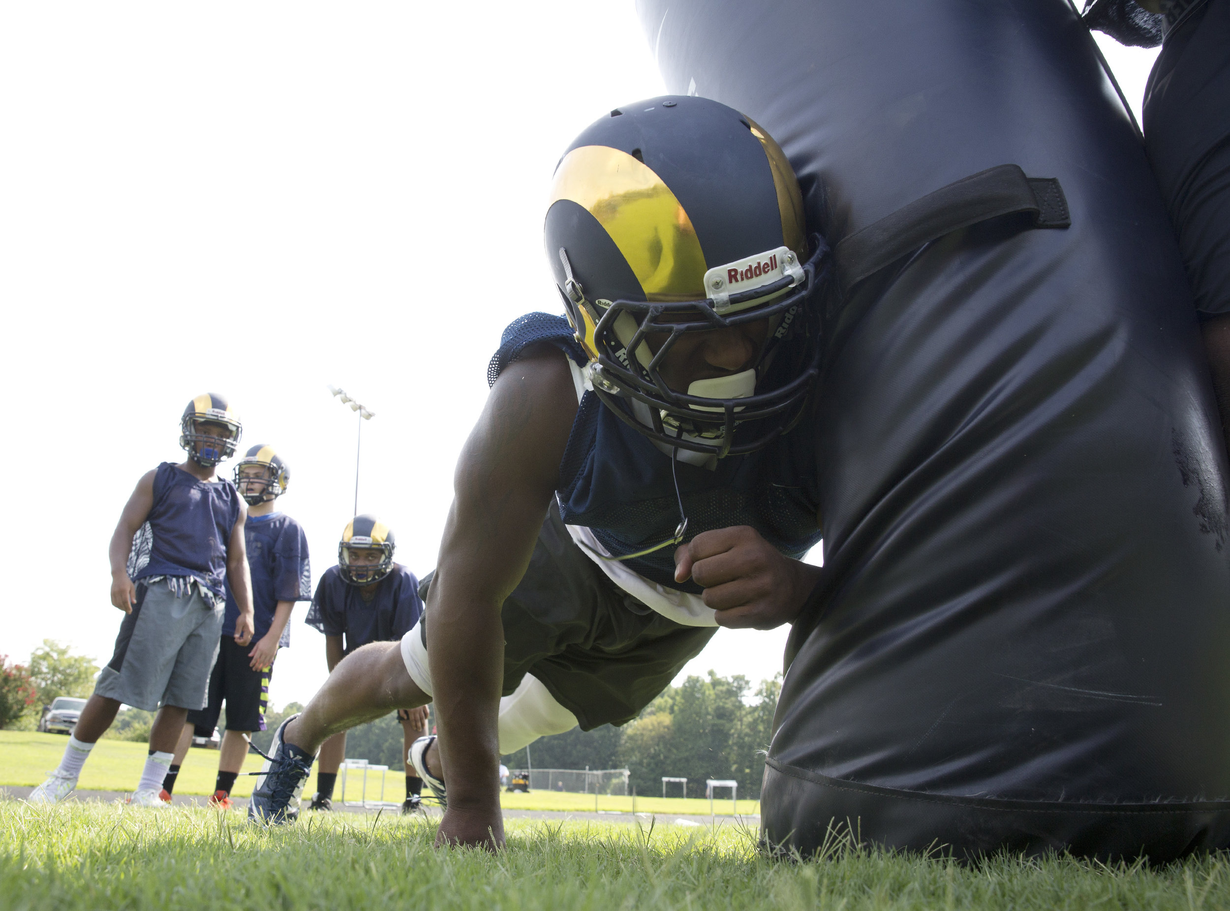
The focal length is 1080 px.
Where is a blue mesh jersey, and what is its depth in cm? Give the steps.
Location: (645, 483)
Endpoints: (487, 379), (814, 542)
Apparent size = sqrt((814 - 487)^2 + (542 - 379)^2) = 365 px
Physical size: about 34.4 cm
Distance = focal length * physical size / apparent size = 1080 * 34.4 / 365 = 101.8 cm
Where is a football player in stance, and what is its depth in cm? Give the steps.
Location: (615, 460)
Endpoints: (443, 836), (769, 141)
Apparent size = sqrt((769 - 443)^2 + (836 - 141)^2) = 768 px
Physical size: about 70.6 cm
Distance = focal length * physical size / apparent size = 1080 * 70.6 / 768 = 99.3 cm
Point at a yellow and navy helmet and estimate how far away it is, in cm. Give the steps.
Location: (687, 266)
Endpoints: (642, 101), (736, 453)
Apparent size = sqrt((736 - 642)^2 + (453 - 101)^2) = 364 px
Physical size: about 30.4 cm
Distance = focal length * physical size / apparent size = 1080 * 30.4 / 364 = 90.2 cm
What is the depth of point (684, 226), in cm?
88.3
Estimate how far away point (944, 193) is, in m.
0.854
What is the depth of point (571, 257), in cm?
94.8
